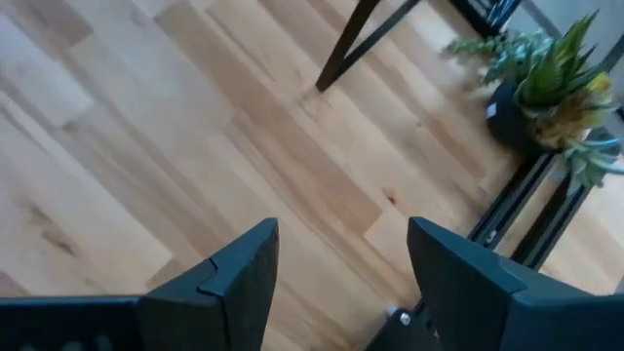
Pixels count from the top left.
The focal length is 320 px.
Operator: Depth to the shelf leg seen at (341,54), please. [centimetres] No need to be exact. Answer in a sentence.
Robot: The camera is separated from the shelf leg seen at (341,54) by 30 centimeters.
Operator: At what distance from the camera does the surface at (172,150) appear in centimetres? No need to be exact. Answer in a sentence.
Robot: The distance between the lens and the surface at (172,150) is 28 centimeters.
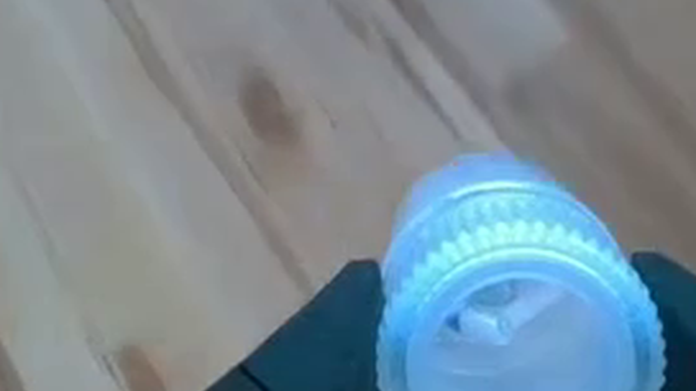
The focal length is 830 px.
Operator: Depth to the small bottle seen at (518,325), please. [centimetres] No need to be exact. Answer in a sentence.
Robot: The camera is separated from the small bottle seen at (518,325) by 9 centimeters.
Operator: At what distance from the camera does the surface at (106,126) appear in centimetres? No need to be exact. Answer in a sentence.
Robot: The distance between the lens and the surface at (106,126) is 36 centimeters.
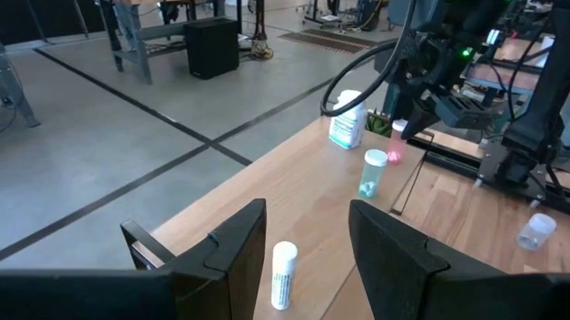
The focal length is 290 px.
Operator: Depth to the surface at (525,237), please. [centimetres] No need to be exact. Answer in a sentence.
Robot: The camera is separated from the surface at (525,237) by 51 centimeters.
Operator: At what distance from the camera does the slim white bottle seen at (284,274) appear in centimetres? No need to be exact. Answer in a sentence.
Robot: The distance between the lens and the slim white bottle seen at (284,274) is 22 centimeters.
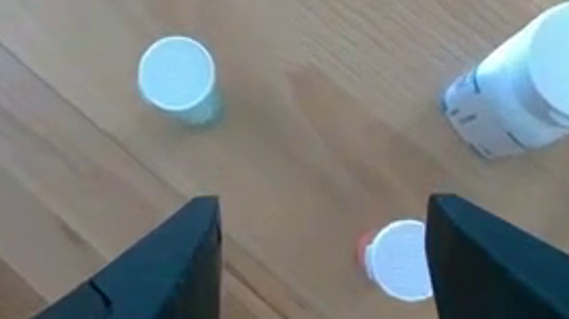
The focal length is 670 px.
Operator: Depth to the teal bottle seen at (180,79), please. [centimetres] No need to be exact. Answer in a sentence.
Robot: The camera is separated from the teal bottle seen at (180,79) by 23 centimeters.
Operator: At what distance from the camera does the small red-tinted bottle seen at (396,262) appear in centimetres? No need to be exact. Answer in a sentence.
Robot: The distance between the lens and the small red-tinted bottle seen at (396,262) is 22 centimeters.
